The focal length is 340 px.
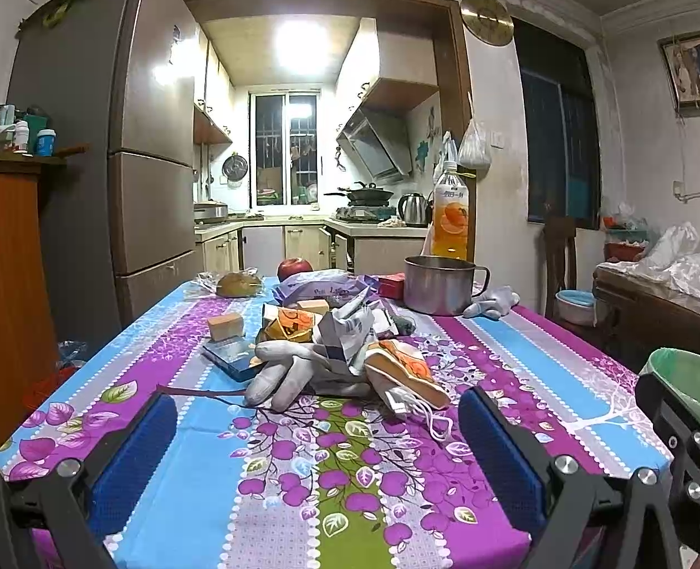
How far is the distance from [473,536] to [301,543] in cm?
11.6

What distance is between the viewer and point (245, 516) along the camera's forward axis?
18.6 cm

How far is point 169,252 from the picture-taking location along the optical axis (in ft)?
3.530

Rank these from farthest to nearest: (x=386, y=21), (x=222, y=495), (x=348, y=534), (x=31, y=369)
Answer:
1. (x=386, y=21)
2. (x=31, y=369)
3. (x=222, y=495)
4. (x=348, y=534)

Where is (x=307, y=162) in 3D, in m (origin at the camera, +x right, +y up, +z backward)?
(-0.463, 1.390, -3.685)

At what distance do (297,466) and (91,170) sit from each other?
37.81 inches

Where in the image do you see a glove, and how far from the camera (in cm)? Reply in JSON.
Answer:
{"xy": [294, 378], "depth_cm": 32.9}

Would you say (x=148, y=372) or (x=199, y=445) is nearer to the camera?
(x=199, y=445)

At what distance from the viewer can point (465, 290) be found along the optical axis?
63.3cm

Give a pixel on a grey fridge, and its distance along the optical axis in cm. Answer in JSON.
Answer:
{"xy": [117, 156], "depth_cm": 72.6}

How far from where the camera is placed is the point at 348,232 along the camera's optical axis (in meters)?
1.969

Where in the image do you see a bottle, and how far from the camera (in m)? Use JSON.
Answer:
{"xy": [450, 212], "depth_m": 0.763}

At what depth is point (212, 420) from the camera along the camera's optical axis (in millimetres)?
294

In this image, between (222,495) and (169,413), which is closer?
(169,413)

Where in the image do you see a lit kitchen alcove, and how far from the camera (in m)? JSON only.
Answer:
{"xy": [300, 156], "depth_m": 3.651}

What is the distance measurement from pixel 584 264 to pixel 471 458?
88.98 inches

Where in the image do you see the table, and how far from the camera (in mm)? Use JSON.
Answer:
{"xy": [216, 467], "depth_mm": 231}

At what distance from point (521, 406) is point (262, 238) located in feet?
10.349

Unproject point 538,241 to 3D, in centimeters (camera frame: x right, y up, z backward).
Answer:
(112.3, 26.3, -178.9)

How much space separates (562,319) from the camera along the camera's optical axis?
5.017ft

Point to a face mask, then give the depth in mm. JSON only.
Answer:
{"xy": [413, 406], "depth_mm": 309}

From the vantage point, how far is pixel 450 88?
1.642 m

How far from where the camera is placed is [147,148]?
0.859m
